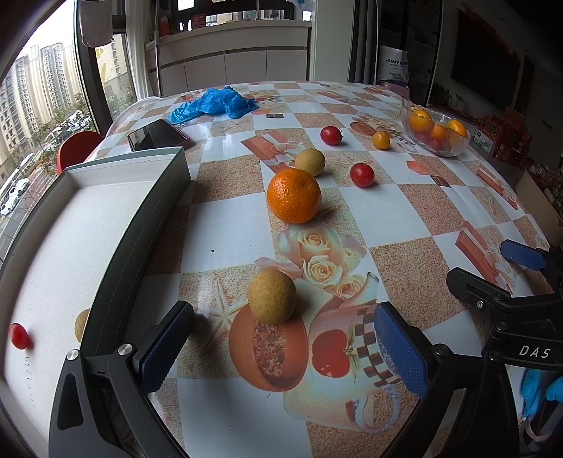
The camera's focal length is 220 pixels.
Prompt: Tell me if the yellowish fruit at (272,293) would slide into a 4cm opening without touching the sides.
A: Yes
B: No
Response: A

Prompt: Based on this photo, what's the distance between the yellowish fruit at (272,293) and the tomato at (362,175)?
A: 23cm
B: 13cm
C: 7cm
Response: B

